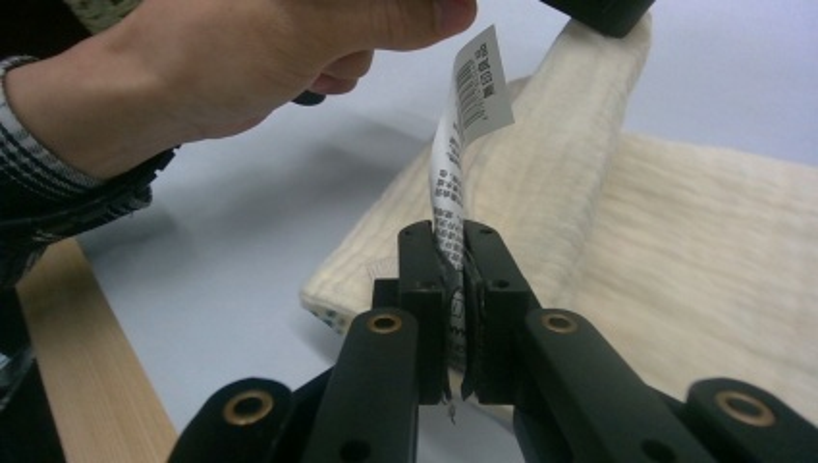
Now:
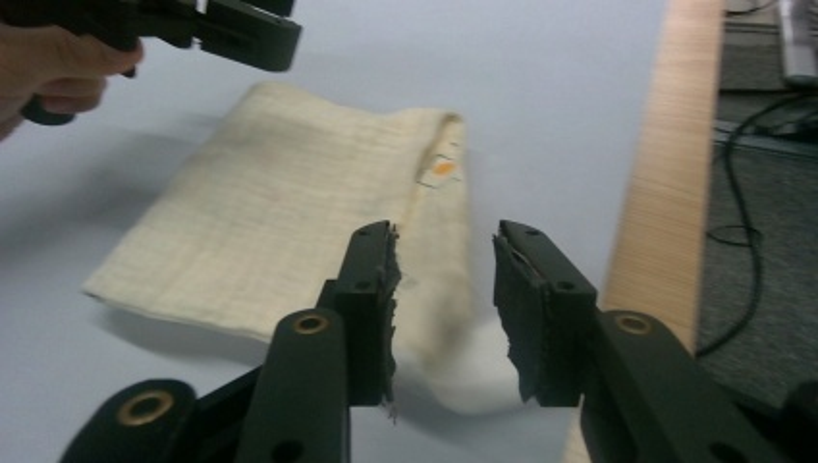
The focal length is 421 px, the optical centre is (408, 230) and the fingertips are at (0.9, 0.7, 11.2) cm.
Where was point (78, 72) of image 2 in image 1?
[394, 43]
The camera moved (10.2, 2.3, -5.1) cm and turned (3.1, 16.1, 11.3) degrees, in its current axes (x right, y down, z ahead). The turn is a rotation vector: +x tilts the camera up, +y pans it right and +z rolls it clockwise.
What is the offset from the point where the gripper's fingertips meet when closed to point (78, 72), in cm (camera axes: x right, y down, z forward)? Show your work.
In image 1: (394, 43)
Lens distortion: small
Without the rotation = (394, 43) rotated by (-3.1, -16.1, -11.3) degrees = (237, 77)
Disparity in x = 237 - 78 = 159 px
Pixels from centre = 237 - 408 = -171 px
Depth = (focal length * move right - pixels from centre * move ahead) / disparity = (421 * 10.2 - (-171) * (-5.1)) / 159 = (4294.2 - 872.1) / 159 = 3422.1 / 159 = 21.5 cm
Right of the camera ≈ -17.1 cm
Down from the camera ≈ -8.2 cm
Offset = (right, down, depth) - fingertips = (-17.1, -8.2, 21.5) - (0.9, 0.7, 11.2) = (-18.0, -8.9, 10.3) cm
Is that point where the fingertips would close? no
